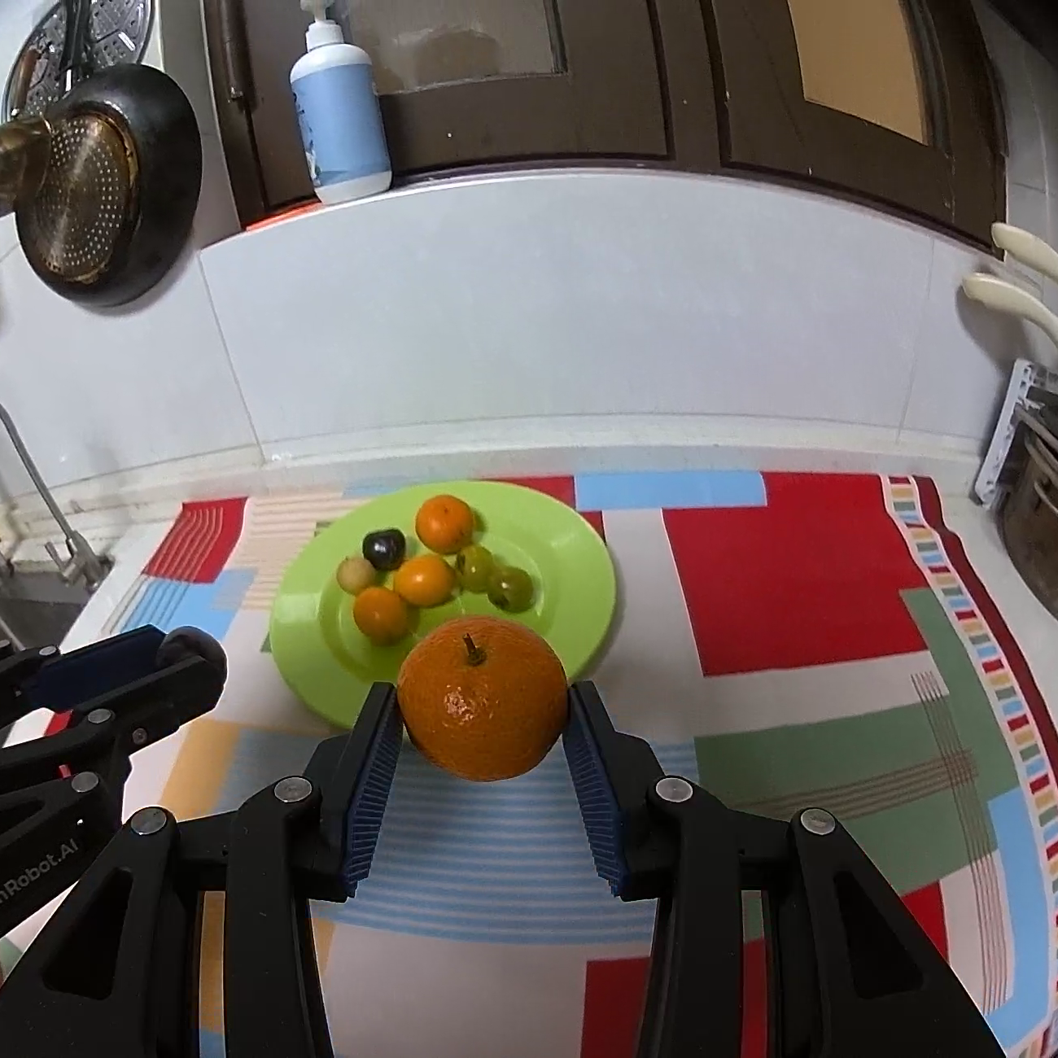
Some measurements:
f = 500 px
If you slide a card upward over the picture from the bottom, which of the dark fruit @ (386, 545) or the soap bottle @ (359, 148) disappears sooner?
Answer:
the dark fruit
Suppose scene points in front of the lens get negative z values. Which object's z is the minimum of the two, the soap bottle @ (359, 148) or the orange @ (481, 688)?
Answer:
the soap bottle
